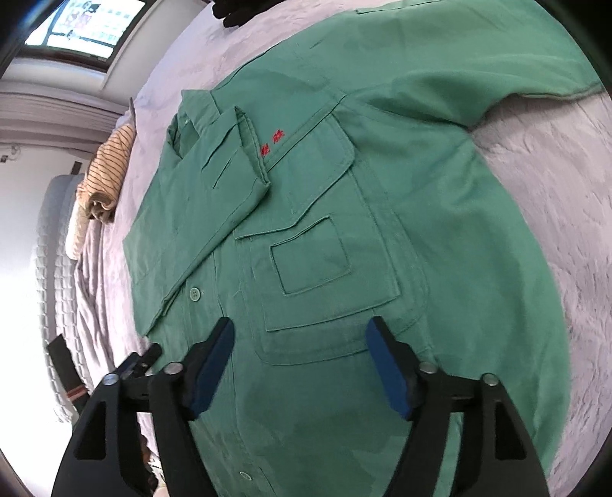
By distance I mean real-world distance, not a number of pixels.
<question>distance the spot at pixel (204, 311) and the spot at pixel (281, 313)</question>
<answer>about 110 mm</answer>
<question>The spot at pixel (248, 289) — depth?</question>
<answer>about 196 mm</answer>
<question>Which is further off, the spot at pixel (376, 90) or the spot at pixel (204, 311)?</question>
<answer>the spot at pixel (204, 311)</answer>
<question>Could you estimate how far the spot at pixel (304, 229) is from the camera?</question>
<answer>about 170 mm</answer>
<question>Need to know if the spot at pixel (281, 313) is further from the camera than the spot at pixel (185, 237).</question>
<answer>no</answer>
